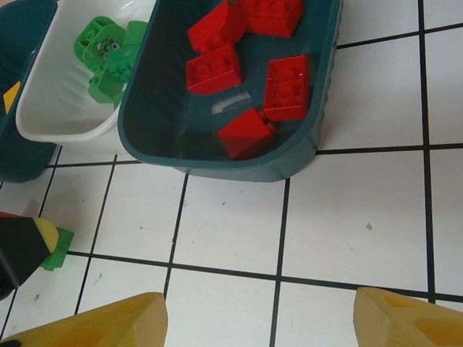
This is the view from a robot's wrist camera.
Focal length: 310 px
If the red lego @ x=287, y=84 and the green lego @ x=55, y=261 swapped places, which way would the green lego @ x=55, y=261 have to move across the image, left or right? Answer: right
From the camera's perspective, if the gripper moves sideways to knock the green lego @ x=55, y=261 aside, is the gripper side closest to the green lego @ x=55, y=261 its left or right? Answer: left
Sorting the green lego @ x=55, y=261 and the red lego @ x=287, y=84 by pixel row counted from the top, smallest first, which ends up first in the list: the green lego @ x=55, y=261 or the red lego @ x=287, y=84? Answer: the red lego
